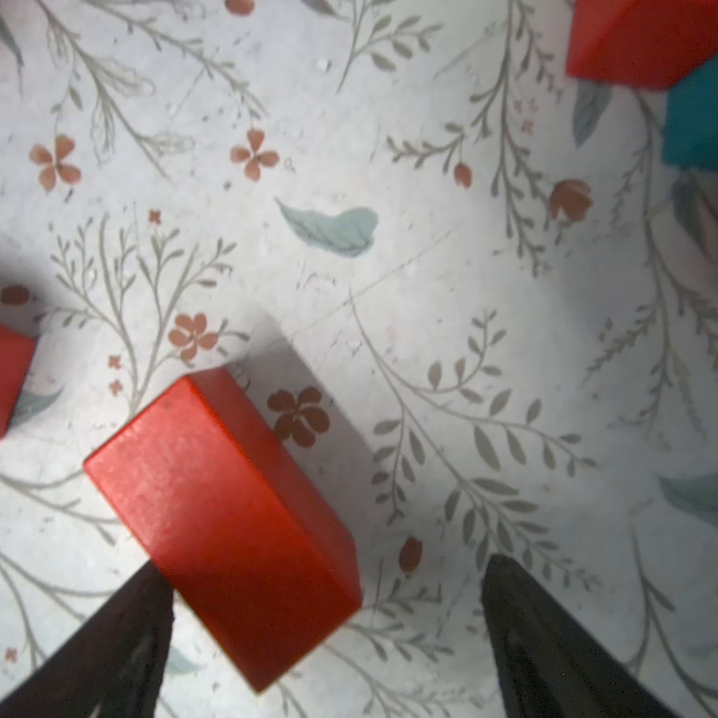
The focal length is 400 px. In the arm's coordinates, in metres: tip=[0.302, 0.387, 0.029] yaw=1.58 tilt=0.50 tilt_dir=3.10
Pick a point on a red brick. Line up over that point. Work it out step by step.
Red brick: at (222, 522)
Spot straight below the gripper: (336, 582)
Gap right in the picture ≈ -0.024 m
Gap up in the picture ≈ 0.017 m
Picture right, in the arm's axes = (cos(yaw), sin(yaw)) = (cos(1.58), sin(1.58)) = (-0.009, 1.000)
Picture up, in the arm's axes = (-sin(yaw), cos(yaw)) = (-1.000, -0.009)
Move = gap right · picture right + gap up · picture up = -0.024 · (-0.009, 1.000) + 0.017 · (-1.000, -0.009) = (-0.017, -0.024) m
Goal = tip + move = (0.302, 0.387) + (-0.017, -0.024) = (0.285, 0.363) m
Length of the move = √((-0.017)² + (-0.024)²) = 0.029 m
Lined up already (within 0.02 m)? 0.029 ≥ 0.02, so no
